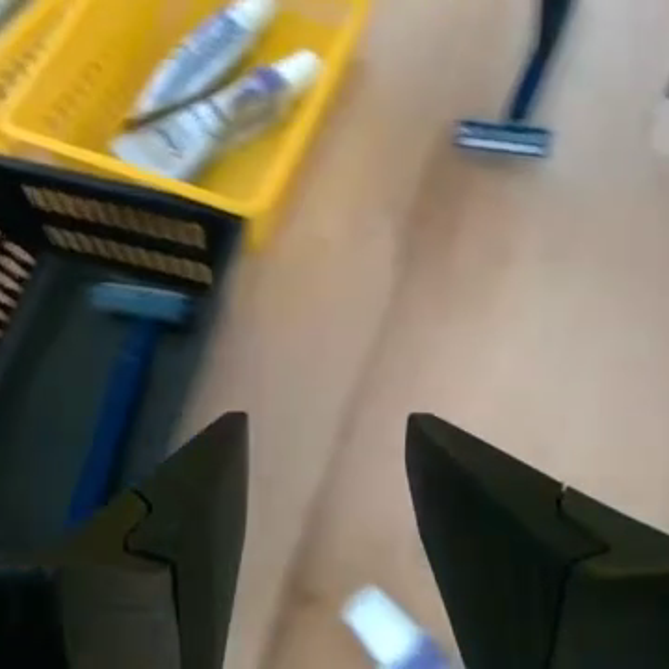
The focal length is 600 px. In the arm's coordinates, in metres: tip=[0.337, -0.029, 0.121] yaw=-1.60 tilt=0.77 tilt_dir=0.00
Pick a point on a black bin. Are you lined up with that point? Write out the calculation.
Black bin: pixel (30, 389)
Spot straight below the gripper: (315, 530)
Offset right in the picture ≈ -0.116 m
Offset up in the picture ≈ 0.055 m
Picture right, in the arm's axes = (cos(yaw), sin(yaw)) = (cos(-1.60), sin(-1.60)) = (-0.029, -1.000)
Picture up, in the arm's axes = (-sin(yaw), cos(yaw)) = (1.000, -0.029)
Move = offset right × picture right + offset up × picture up = -0.116 × (-0.029, -1.000) + 0.055 × (1.000, -0.029) = (0.058, 0.114) m
Goal = tip + move = (0.337, -0.029) + (0.058, 0.114) = (0.395, 0.085) m
Distance to move = √(0.058² + 0.114²) = 0.128 m
Lined up (within 0.02 m)? 0.128 ≥ 0.02, so no
